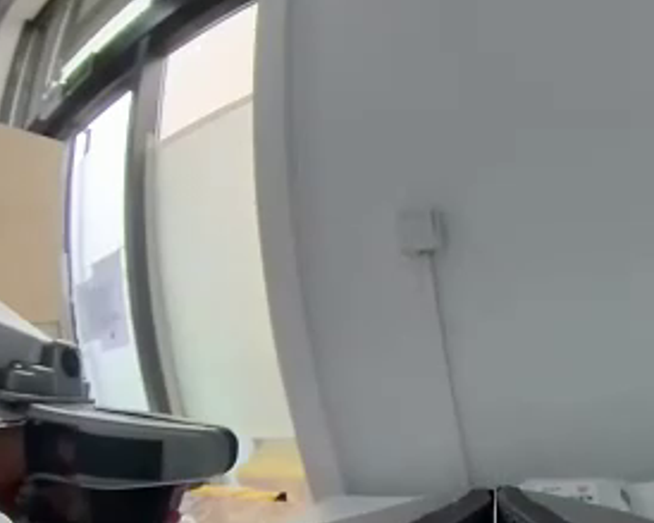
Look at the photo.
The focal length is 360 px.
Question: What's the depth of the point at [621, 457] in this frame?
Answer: about 44.4 cm

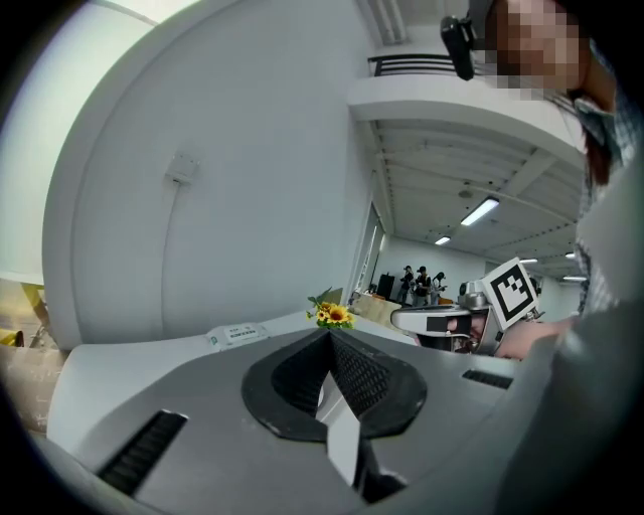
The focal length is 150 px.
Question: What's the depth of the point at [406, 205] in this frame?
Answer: about 315.2 cm

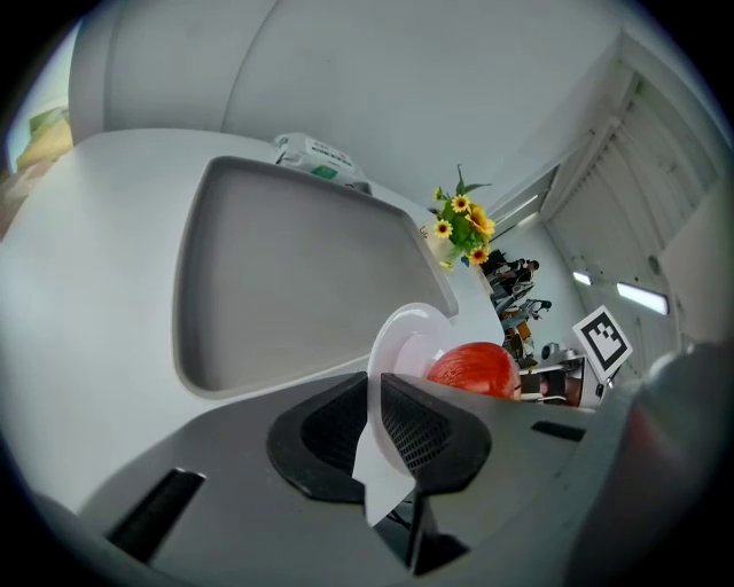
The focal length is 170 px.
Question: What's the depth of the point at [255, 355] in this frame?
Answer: about 11.3 cm

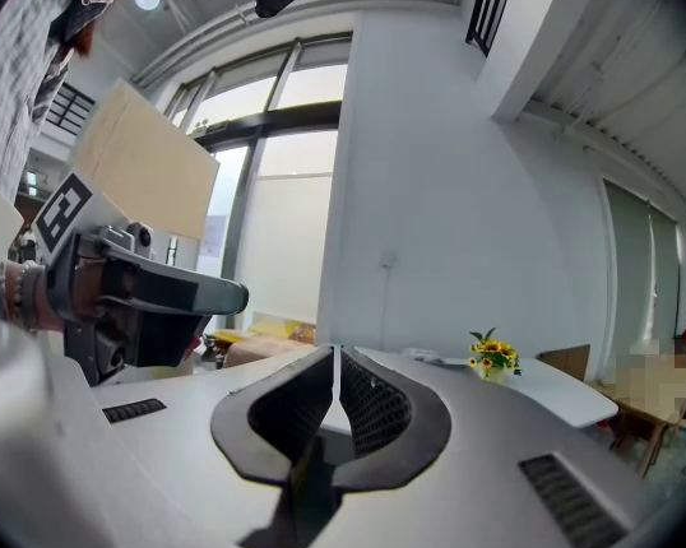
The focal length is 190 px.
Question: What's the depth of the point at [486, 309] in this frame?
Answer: about 97.9 cm

